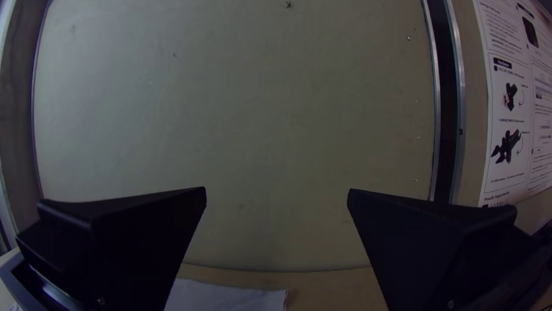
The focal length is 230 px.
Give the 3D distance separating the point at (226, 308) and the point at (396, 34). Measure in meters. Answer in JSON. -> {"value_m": 0.739}
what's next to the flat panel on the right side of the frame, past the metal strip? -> printed sheets with pictures
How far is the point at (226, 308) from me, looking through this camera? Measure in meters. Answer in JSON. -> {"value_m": 0.401}
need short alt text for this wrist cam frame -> Black gripper jaws facing a plain flat panel
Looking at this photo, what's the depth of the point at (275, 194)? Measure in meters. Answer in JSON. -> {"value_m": 0.525}
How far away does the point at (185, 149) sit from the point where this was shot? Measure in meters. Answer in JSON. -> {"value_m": 0.522}
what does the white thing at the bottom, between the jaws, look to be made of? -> It looks like cloth or paper, but it's hard to tell which.
